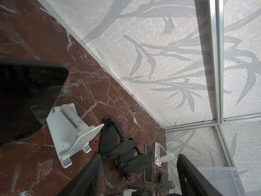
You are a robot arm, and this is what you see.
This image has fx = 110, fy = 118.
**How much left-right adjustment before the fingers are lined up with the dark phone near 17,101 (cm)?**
13.4 centimetres left.

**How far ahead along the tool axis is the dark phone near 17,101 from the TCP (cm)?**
Roughly 4.7 centimetres.

